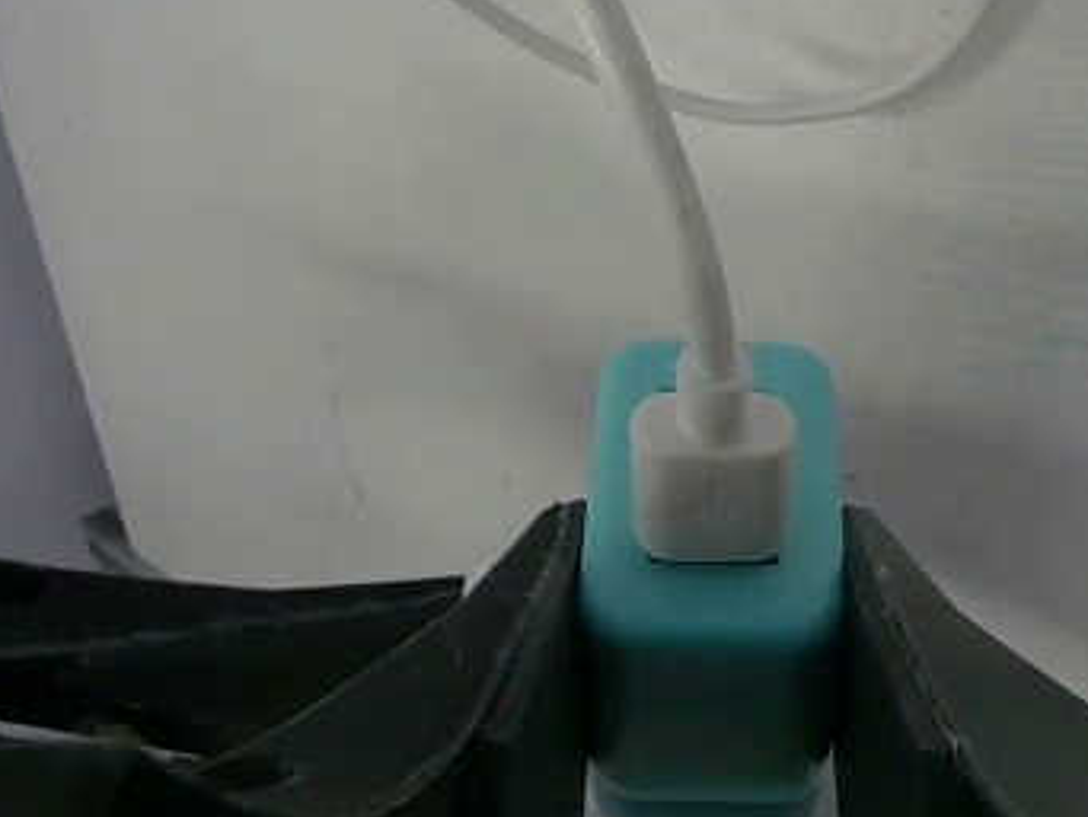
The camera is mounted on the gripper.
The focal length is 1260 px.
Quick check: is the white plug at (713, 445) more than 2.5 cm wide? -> nope
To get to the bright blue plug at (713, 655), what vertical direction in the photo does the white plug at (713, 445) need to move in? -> down
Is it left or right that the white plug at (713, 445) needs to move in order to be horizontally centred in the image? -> left
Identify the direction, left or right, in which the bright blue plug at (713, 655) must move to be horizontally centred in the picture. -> left
